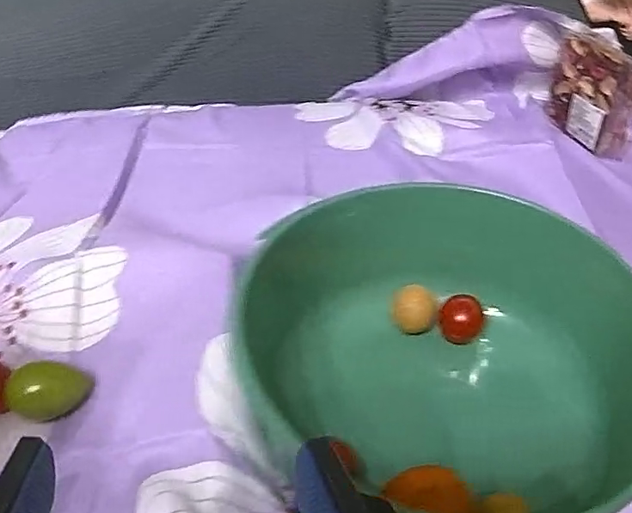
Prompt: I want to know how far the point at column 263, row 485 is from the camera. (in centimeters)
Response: around 20.1 centimeters

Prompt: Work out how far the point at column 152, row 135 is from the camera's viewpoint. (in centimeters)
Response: around 53.3 centimeters

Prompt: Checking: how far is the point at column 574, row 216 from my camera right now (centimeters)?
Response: around 40.4 centimeters

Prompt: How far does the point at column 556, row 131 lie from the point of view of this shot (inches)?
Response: around 21.7 inches

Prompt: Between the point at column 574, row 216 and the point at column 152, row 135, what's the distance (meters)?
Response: around 0.419 meters

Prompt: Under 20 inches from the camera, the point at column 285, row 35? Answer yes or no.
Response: no

